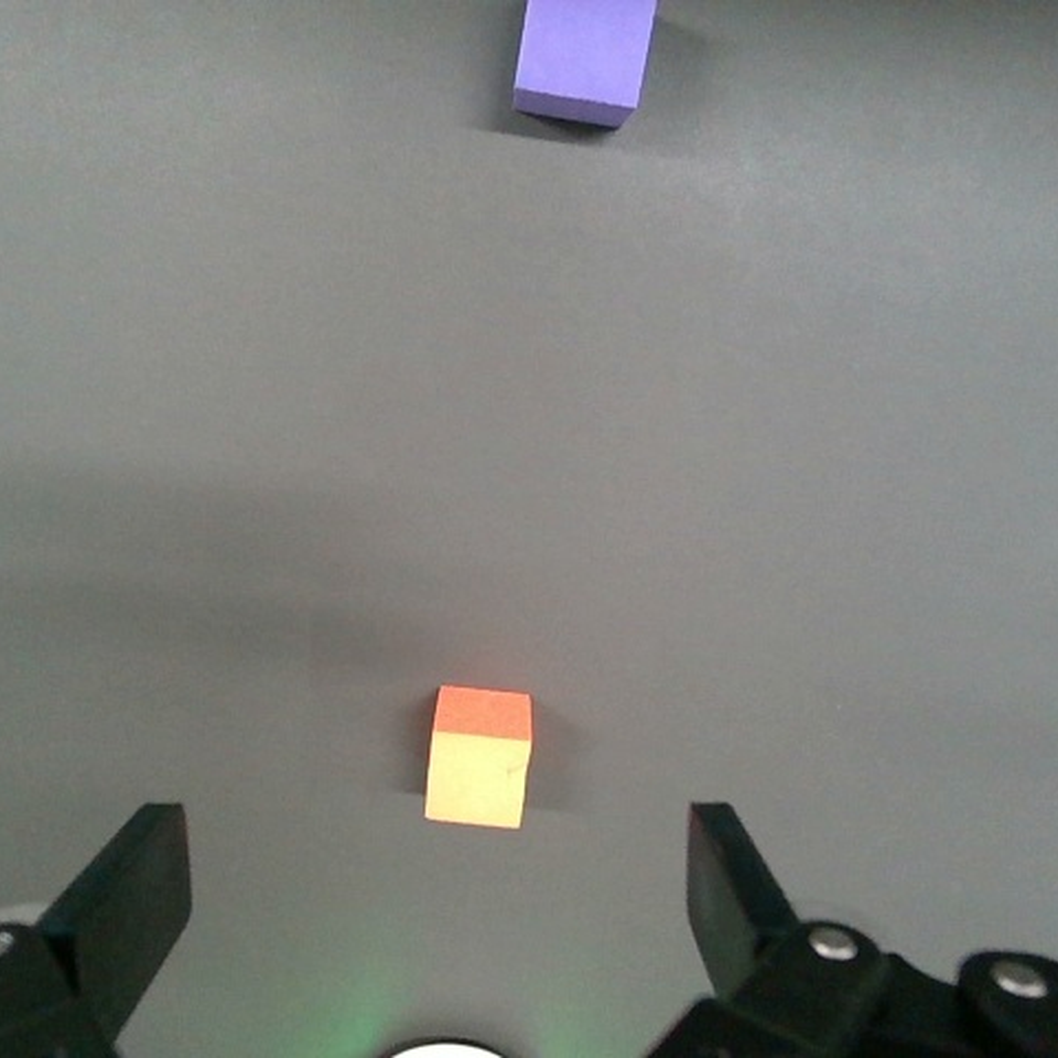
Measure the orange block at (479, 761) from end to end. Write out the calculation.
Actual span: about 8.2 cm
Opposite edges: (473, 822), (486, 690)
Apparent span = sqrt((486 - 473)^2 + (822 - 690)^2) = 133 px
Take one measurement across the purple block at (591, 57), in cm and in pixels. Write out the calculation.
Actual span: about 6.2 cm
Opposite edges: (520, 45), (644, 66)
Apparent span = sqrt((644 - 520)^2 + (66 - 45)^2) = 126 px
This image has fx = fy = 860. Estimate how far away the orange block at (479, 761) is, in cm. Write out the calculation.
Distance from the camera = focal length * actual span / apparent span = 860 * 8.2 / 133 = 53.0 cm
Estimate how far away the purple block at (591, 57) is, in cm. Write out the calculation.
Distance from the camera = focal length * actual span / apparent span = 860 * 6.2 / 126 = 42.3 cm
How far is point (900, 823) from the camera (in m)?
0.589
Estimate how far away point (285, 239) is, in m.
0.494
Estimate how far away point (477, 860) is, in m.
0.607
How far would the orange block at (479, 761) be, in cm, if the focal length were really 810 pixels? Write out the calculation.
Distance from the camera = focal length * actual span / apparent span = 810 * 8.2 / 133 = 49.9 cm
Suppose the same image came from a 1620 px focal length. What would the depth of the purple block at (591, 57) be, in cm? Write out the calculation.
Distance from the camera = focal length * actual span / apparent span = 1620 * 6.2 / 126 = 79.7 cm
